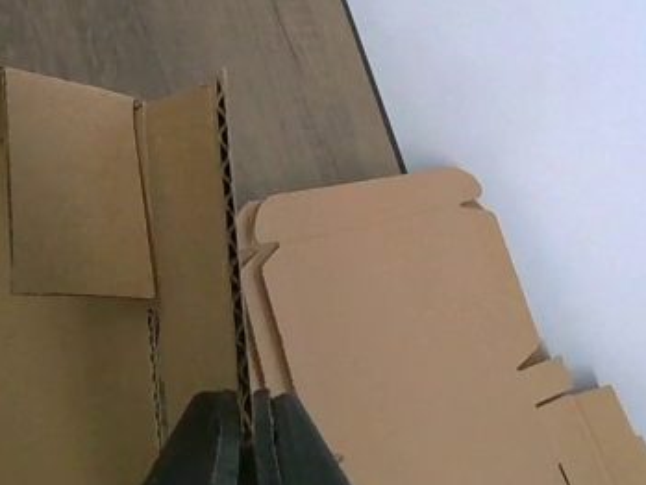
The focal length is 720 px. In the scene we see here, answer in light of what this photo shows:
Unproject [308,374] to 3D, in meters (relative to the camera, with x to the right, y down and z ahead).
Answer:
(-0.010, 0.077, 0.434)

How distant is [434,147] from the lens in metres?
0.623

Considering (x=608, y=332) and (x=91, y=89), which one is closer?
(x=91, y=89)

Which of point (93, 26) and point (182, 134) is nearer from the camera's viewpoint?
point (182, 134)

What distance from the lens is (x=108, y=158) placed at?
0.124 metres

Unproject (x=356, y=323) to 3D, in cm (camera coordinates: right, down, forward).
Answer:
(2.0, 5.1, 47.5)

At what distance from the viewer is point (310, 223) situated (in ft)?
1.538

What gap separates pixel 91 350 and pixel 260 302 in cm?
27.8

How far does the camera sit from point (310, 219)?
469 millimetres

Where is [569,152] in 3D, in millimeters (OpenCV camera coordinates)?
(182, -68, 559)

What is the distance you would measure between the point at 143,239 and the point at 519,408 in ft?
1.561

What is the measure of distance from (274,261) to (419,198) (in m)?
0.154

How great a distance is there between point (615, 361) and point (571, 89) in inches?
8.14

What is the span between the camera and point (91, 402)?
0.147 meters

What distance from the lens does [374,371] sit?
47.4 cm

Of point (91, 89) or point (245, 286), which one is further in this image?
point (245, 286)

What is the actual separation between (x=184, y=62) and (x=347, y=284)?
0.179 metres

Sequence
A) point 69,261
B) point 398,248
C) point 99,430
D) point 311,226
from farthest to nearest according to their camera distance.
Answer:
point 398,248
point 311,226
point 99,430
point 69,261

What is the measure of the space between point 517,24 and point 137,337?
1.629 ft

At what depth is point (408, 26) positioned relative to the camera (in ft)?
1.994

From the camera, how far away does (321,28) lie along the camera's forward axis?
1.896ft

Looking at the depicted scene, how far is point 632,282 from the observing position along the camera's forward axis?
55.8cm

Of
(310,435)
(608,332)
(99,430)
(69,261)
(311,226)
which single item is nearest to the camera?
(310,435)
